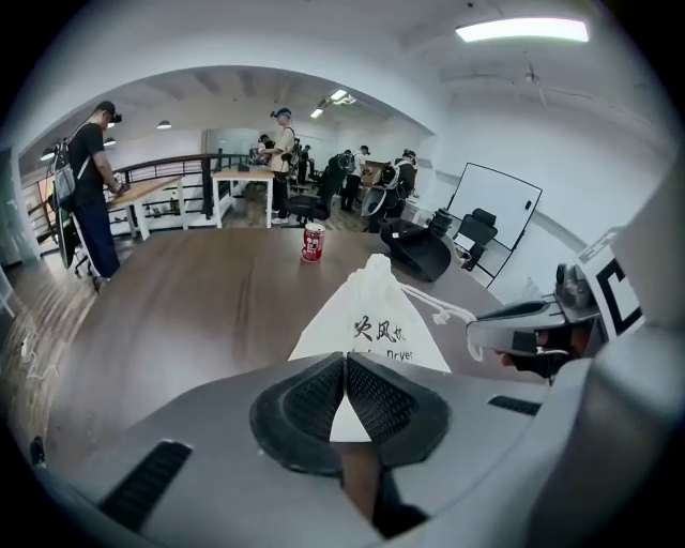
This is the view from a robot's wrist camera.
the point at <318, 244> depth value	0.38 m
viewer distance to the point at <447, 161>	2.18 m
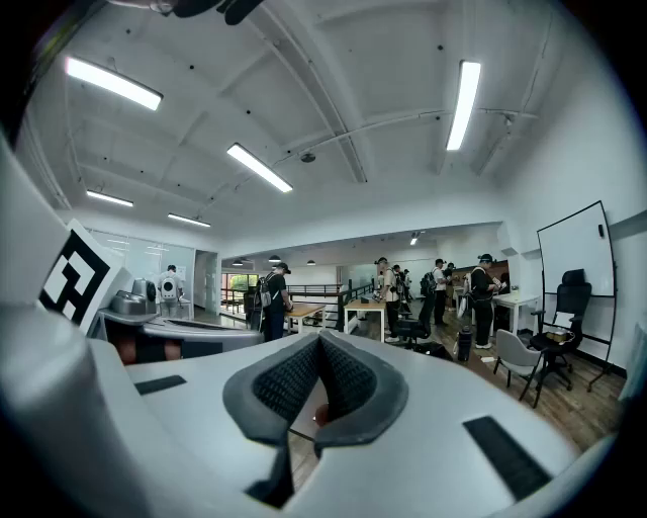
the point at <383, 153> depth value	2.32 m
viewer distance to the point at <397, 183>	2.77 m
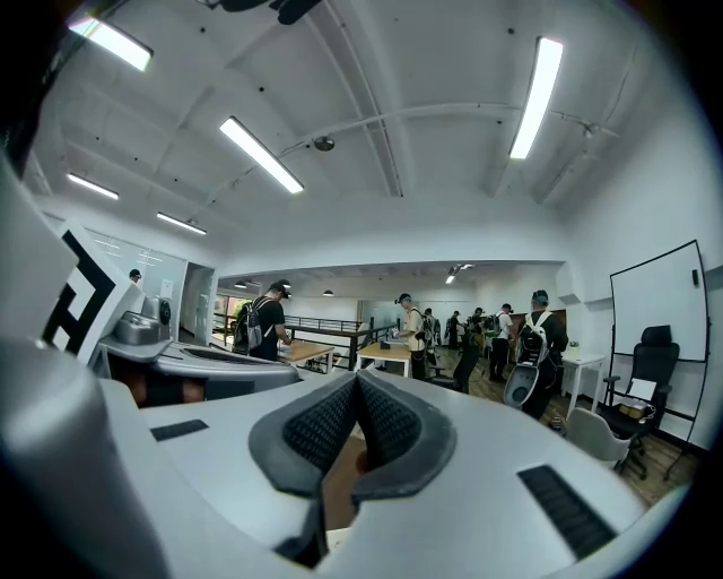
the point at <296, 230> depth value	3.31 m
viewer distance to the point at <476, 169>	1.93 m
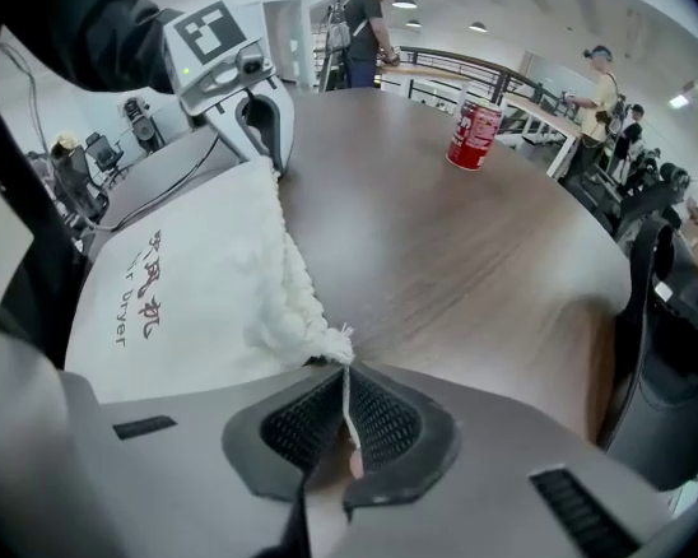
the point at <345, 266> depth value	0.14 m
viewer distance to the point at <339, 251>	0.15 m
